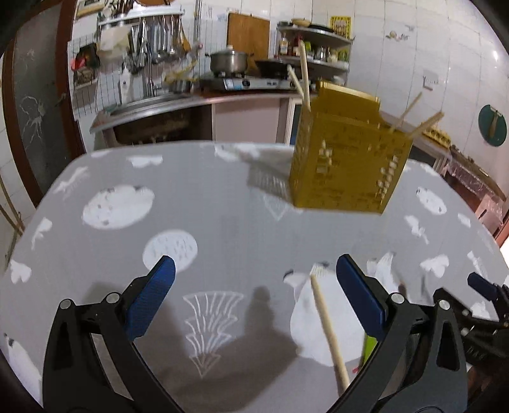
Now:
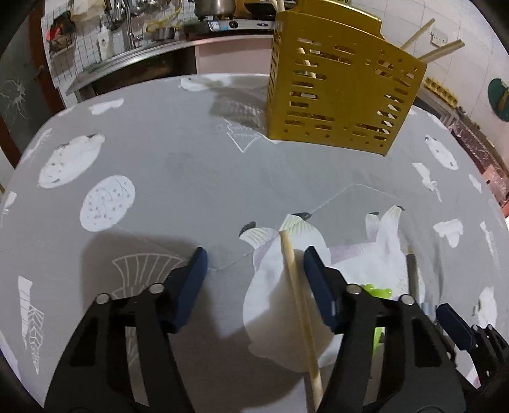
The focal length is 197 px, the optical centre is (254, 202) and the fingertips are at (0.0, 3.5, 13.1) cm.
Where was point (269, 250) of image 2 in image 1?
[304, 288]
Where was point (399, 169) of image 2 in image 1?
[392, 223]
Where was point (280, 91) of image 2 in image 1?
[305, 174]
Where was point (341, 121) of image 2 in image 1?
[348, 192]
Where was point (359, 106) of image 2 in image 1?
[362, 180]
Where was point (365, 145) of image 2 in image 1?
[366, 208]
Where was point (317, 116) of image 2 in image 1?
[331, 190]
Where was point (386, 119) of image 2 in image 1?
[381, 187]
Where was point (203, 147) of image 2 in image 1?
[248, 214]
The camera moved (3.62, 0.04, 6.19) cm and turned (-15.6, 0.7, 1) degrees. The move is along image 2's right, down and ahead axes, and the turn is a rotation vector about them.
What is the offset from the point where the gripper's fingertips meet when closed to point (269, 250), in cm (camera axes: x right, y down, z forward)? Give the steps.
Same point in image 1: (304, 288)
Lens distortion: too large to triangulate
Depth ≈ 12.6 cm
Right of the camera = (x − centre x) × depth ÷ focal length = (269 − 254) × 12.6 ÷ 197 = 1.0 cm
Down from the camera = (y − centre y) × depth ÷ focal length = (250 − 202) × 12.6 ÷ 197 = 3.1 cm
Offset = (right, down, depth) − fingertips = (1.0, 3.1, 12.6) − (0.0, 3.5, 13.1) = (1.0, -0.4, -0.5) cm
Is that point where the fingertips would close? yes
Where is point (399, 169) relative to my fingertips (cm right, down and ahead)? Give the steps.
Same point in image 1: (392, 223)
Lens distortion: too large to triangulate
Depth ≈ 18.7 cm
Right of the camera ≈ 17.4 cm
Down from the camera ≈ -4.0 cm
Offset = (right, down, depth) − fingertips = (17.4, -4.0, 18.7) − (0.0, 3.5, 13.1) = (17.4, -7.5, 5.6) cm
Is that point where the fingertips would close? no
